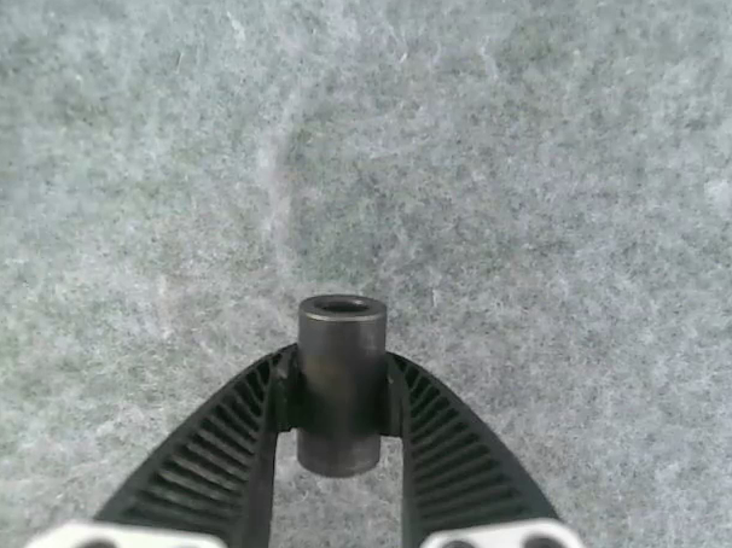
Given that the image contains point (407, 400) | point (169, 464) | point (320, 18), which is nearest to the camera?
point (169, 464)

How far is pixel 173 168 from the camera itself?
0.517ft

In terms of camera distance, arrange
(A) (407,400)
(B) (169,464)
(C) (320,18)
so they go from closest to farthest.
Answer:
(B) (169,464), (A) (407,400), (C) (320,18)

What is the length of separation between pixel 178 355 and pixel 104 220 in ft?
0.145

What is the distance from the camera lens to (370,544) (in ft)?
0.529

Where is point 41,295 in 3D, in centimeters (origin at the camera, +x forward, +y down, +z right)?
(15.9, 0.6, -9.3)

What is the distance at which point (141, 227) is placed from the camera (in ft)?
0.520

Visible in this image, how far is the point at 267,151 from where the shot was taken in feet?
0.517

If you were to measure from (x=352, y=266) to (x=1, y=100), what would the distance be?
0.360ft

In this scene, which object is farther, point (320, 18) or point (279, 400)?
point (320, 18)

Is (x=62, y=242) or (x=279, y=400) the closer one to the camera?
(x=279, y=400)

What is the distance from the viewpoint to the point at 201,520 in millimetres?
82

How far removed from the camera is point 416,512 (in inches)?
3.33

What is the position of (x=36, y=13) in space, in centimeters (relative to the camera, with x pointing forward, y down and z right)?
(15.5, -7.3, -9.3)

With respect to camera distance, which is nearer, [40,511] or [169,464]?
[169,464]

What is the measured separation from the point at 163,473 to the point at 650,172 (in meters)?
0.149

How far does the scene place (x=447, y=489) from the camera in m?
0.089

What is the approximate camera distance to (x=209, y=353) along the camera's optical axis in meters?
0.159

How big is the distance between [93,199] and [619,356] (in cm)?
16.0

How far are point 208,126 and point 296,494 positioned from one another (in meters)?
0.110

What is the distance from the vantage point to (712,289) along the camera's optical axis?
161 mm

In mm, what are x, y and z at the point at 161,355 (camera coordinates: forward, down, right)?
(159, 24, -59)

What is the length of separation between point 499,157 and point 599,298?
51mm
